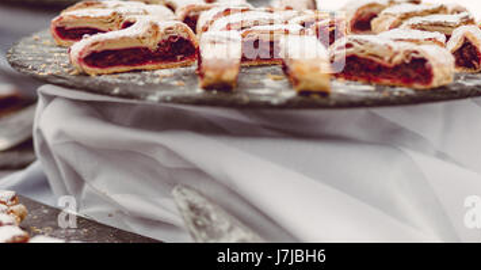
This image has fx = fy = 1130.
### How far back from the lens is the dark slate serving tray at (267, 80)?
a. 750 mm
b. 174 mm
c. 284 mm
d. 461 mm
a

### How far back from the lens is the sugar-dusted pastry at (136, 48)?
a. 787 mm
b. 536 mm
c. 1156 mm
a

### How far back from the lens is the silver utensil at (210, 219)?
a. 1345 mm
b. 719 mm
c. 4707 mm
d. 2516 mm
b

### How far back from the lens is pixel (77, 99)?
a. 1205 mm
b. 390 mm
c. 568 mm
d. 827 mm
d

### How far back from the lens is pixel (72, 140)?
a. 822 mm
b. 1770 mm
a

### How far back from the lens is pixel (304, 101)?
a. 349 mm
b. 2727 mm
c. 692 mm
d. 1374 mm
c

